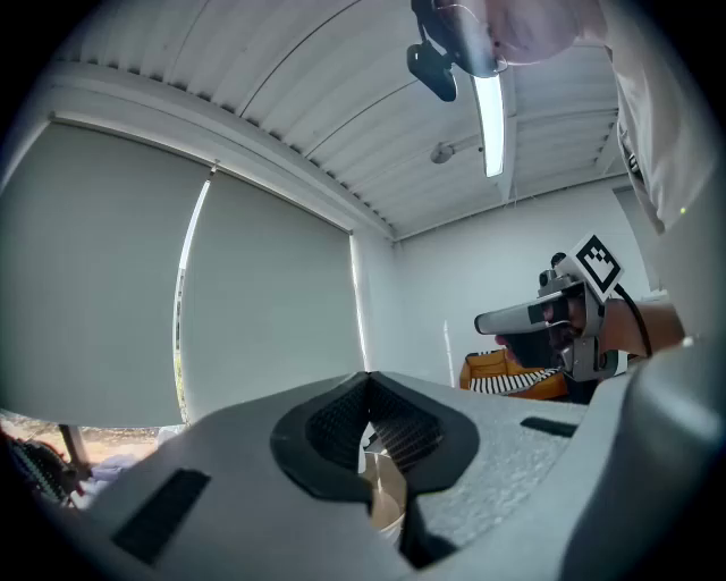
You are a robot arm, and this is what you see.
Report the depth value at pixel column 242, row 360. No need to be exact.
The camera is 98 cm from pixel column 242, row 360.
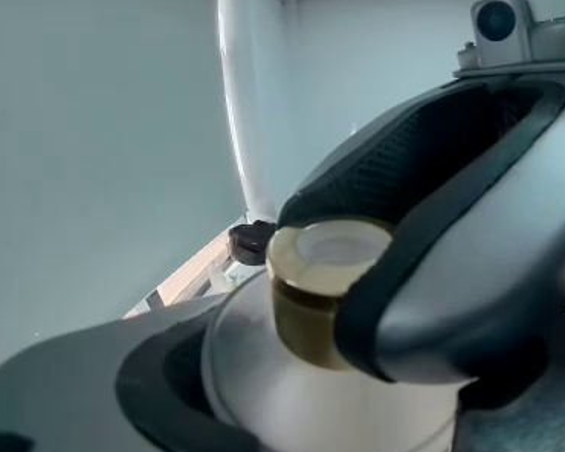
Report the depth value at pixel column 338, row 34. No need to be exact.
The camera is 186 cm from pixel column 338, row 34.
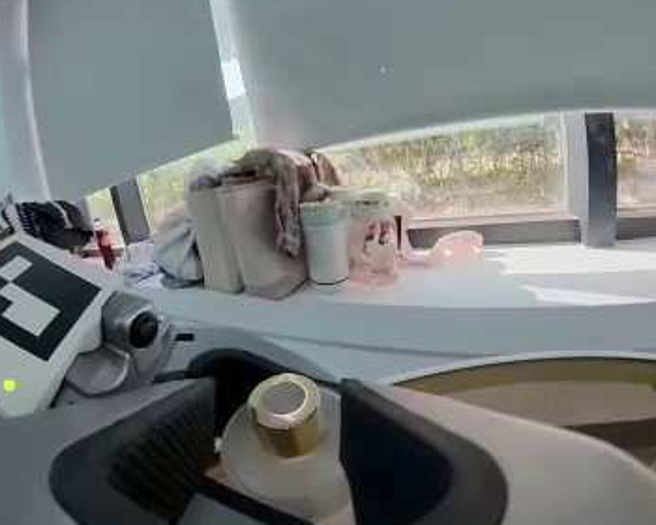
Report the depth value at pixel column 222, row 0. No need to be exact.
The camera is 58 cm from pixel column 222, row 0.
